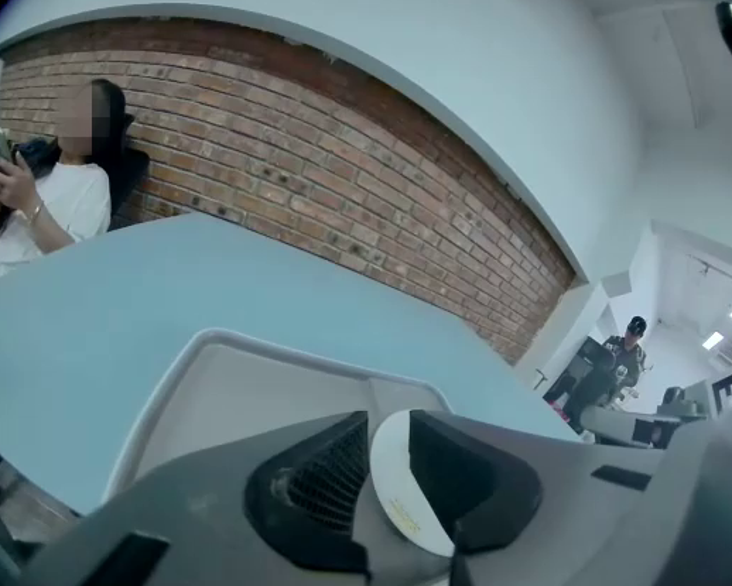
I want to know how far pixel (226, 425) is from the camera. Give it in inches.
Pixel (226, 425) sits about 5.1 in away.

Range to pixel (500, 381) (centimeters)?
Pixel (500, 381) sits about 48.9 cm away.

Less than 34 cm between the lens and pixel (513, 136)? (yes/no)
No.

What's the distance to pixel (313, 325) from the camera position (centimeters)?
35.3 cm, roughly.

